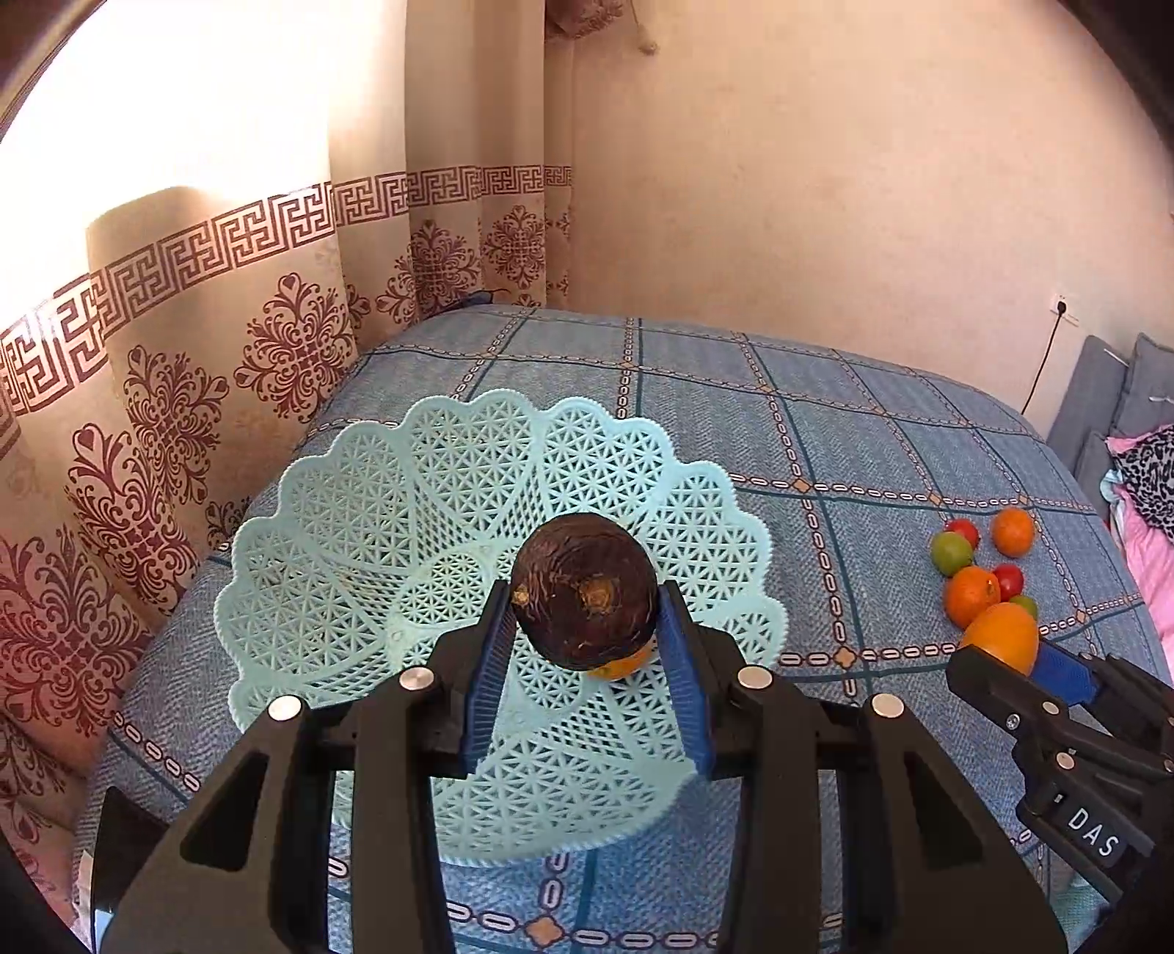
- If the goal is to get the blue checked cloth at (853, 455) nearer the photo's vertical midline, should I tap its left or right side?
- Right.
- Along the image's horizontal, which way should someone push the dark brown round fruit at (580, 581) to move it toward the orange at (960, 597), left or right?
- Right.
- Which side of the image centre has room free of the orange at (960, 597), left or right?
- Left.
- Dragging the pale blue lattice basket at (385, 544) to the left in the image: away from the centre or toward the centre?
- Away from the centre.
